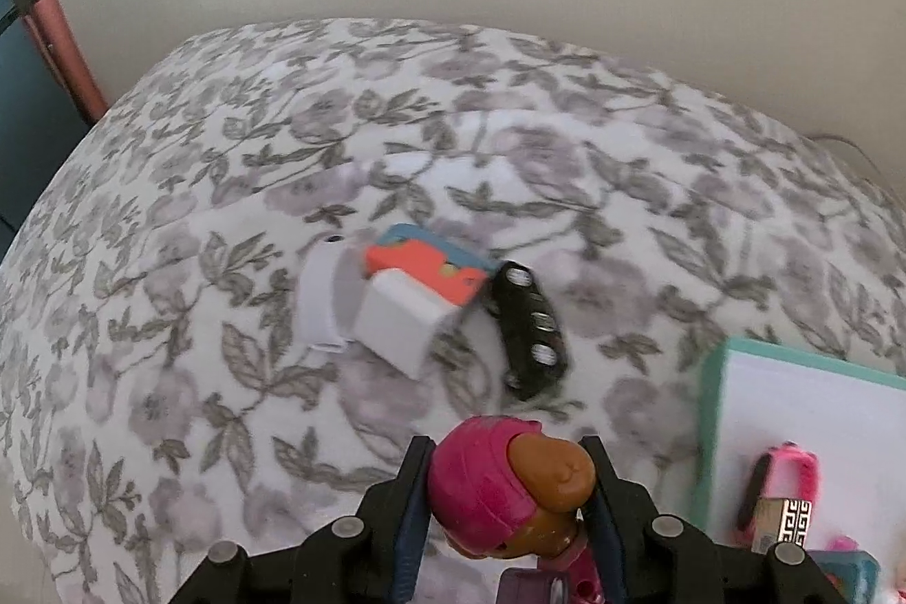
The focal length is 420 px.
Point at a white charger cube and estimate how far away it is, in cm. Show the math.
Location: (398, 322)
Edge pixels: (377, 354), (422, 285)
Size in pixels = sqrt((422 - 377)^2 + (354 - 285)^2) = 82 px
True size ≈ 4.3 cm
Depth = focal length * true size / size in pixels = 420 * 4.3 / 82 = 22.0 cm
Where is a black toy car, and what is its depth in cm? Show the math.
Location: (524, 316)
Edge pixels: (509, 261), (541, 392)
Size in pixels = sqrt((541 - 509)^2 + (392 - 261)^2) = 135 px
True size ≈ 7.0 cm
Depth = focal length * true size / size in pixels = 420 * 7.0 / 135 = 21.8 cm
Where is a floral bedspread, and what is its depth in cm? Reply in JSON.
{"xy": [153, 406], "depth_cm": 21.4}
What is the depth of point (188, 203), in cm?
28.3
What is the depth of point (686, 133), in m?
0.310
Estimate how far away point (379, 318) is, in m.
0.209
